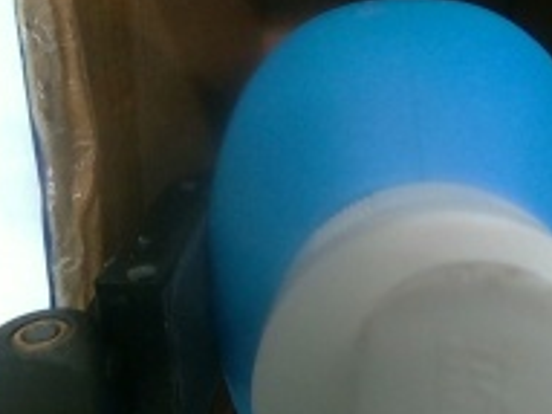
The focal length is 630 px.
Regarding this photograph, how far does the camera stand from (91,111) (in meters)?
0.083

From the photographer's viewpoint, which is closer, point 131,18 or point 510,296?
point 510,296

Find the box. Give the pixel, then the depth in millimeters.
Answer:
(65, 114), 79 millimeters

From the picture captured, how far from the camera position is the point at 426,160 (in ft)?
0.236

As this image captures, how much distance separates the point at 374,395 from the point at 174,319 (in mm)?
26

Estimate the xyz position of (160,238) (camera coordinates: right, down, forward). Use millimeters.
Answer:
(-14, 4, 82)

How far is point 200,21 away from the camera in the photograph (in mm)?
140

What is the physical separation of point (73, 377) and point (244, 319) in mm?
23

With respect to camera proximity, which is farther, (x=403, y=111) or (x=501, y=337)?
(x=403, y=111)

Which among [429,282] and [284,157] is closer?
[429,282]

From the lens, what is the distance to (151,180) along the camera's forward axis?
90mm

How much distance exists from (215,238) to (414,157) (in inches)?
1.17

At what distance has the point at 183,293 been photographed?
77mm

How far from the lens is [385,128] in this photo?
0.246 ft

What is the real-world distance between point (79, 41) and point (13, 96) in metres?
0.201

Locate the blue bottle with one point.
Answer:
(414, 215)

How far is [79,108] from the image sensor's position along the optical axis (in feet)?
0.263

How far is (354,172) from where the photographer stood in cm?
7.3

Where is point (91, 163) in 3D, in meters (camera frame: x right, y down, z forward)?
(-0.024, -0.006, 0.084)
